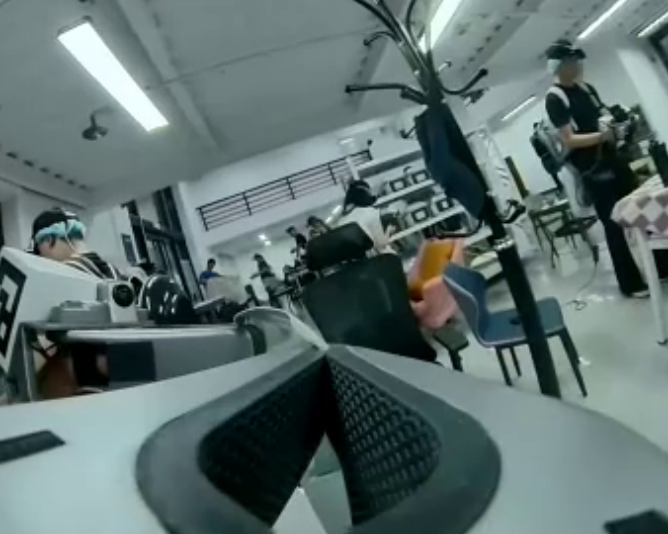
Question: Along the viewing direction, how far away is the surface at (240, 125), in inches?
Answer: 122.9

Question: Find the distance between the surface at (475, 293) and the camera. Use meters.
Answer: 1.383

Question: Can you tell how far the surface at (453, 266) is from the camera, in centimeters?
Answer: 157.9

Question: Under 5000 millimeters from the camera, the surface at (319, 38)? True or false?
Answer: true

